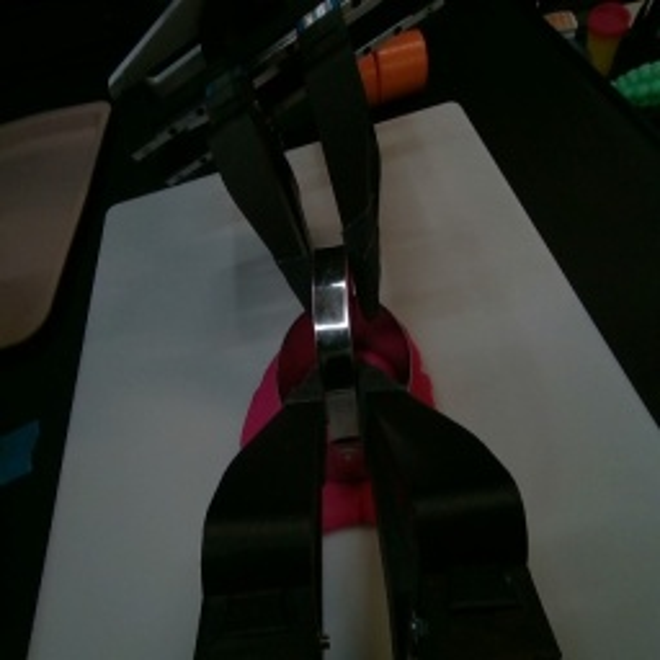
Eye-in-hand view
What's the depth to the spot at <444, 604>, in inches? 2.7
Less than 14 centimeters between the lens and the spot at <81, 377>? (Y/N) N
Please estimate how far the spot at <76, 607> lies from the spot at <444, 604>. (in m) 0.146
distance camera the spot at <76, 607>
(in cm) 14.9
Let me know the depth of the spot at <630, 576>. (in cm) 13.3
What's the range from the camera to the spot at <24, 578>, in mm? 156
